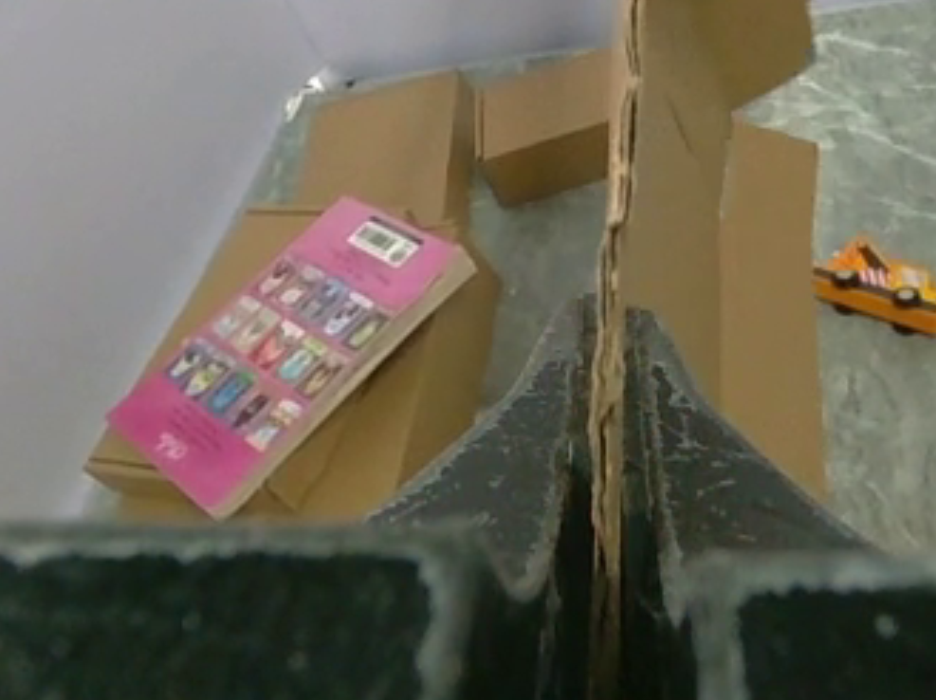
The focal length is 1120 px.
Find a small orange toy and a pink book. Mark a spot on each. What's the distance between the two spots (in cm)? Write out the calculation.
Small orange toy: pixel (860, 283), depth ≈ 65.8 cm
Pink book: pixel (277, 362), depth ≈ 63.6 cm
Offset in the image plane ≈ 34.1 cm
Depth offset = 65.8 − 63.6 = 2.2 cm
Distance = √(offset in the image plane² + depth offset²) = √(34.1² + 2.2²) = 34.2 cm
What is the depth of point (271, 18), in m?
1.01
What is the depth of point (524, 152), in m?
0.80
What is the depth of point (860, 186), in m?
0.74
